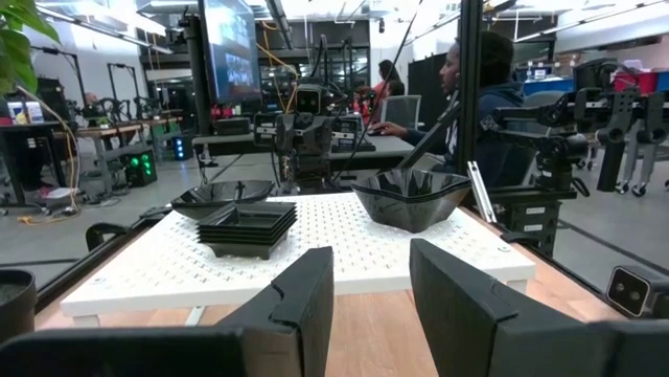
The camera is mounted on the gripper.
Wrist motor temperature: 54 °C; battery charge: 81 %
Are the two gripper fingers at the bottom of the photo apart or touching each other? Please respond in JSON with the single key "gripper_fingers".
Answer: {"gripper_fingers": "apart"}
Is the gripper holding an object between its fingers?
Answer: No, there is nothing held between the gripper's fingers.
Guess how far the spot at pixel (81, 162) is from the lens. (Unit: m) Digits only.
Answer: 3.61
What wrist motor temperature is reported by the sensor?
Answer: 54 °C
Tell me the distance from the viewpoint to the mini shaped plates at (248, 226). (Unit: m) Digits only.
Answer: 0.26
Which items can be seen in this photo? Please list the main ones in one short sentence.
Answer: The photo shows black bowls, a stack of black square dishes, a white perforated table, robot arms, a monitor, people and a plant.
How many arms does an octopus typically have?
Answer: An octopus typically has eight arms.
Find the depth of the spot at pixel (239, 86). (Unit: m) Digits only.
Answer: 1.30
What's the depth to the spot at pixel (338, 360) in m? Digits only.
Answer: 0.34
